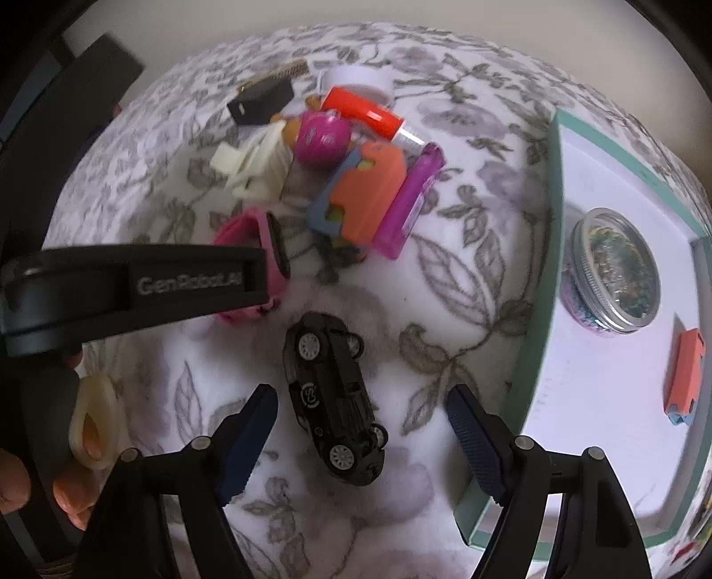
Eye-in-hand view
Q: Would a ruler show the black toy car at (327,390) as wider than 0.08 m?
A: no
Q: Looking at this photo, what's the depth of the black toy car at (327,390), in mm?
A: Estimated at 99 mm.
